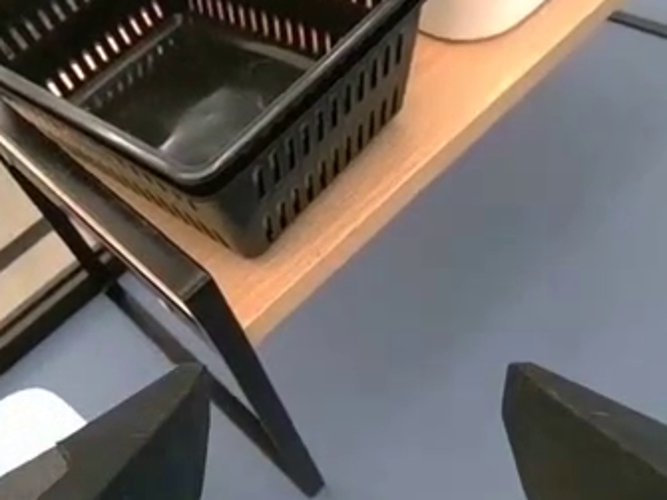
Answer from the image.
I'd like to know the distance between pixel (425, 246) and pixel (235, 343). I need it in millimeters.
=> 219 mm
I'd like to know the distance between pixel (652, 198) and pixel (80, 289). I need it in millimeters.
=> 360 mm
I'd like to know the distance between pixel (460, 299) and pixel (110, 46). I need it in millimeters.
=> 227 mm
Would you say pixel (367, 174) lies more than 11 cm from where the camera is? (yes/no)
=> yes
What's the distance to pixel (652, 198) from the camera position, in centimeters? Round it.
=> 40 cm
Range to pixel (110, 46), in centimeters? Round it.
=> 28 cm
